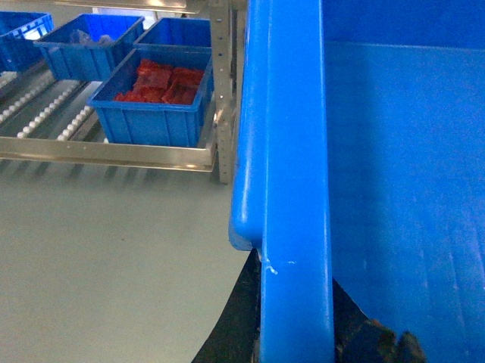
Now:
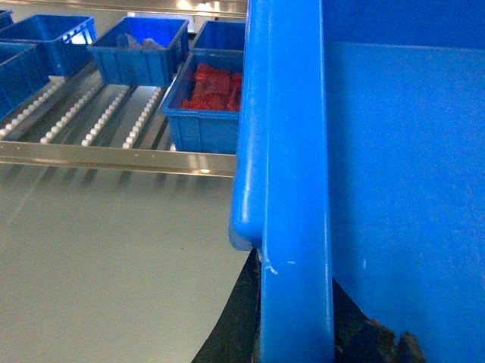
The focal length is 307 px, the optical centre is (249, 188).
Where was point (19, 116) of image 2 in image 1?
out of view
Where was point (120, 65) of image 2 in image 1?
[67, 60]
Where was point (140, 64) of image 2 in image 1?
[87, 59]
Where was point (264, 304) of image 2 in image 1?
moved
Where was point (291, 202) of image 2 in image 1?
moved
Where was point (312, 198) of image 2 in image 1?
moved
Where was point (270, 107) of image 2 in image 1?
moved
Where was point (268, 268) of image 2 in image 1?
moved
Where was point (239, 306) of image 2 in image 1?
on the gripper
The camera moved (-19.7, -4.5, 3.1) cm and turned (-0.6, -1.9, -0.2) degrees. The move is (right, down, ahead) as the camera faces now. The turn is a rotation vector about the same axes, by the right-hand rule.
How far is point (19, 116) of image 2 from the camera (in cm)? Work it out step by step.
Match in image 1: out of view, so can't triangulate
Depth ≈ 120.0 cm
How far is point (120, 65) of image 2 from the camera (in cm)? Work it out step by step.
Match in image 1: (67, 60)
Lens distortion: small
Without the rotation = (67, 60) rotated by (0.6, 1.9, 0.2) degrees = (80, 58)
Disparity in x = 80 - 120 = -40 px
Pixels from centre = 80 - 249 = -169 px
Depth = (focal length * move right - pixels from centre * move ahead) / disparity = (307 * (-19.7) - (-169) * 3.1) / (-40) = (-6047.9 - (-523.9)) / (-40) = -5524 / (-40) = 138.1 cm
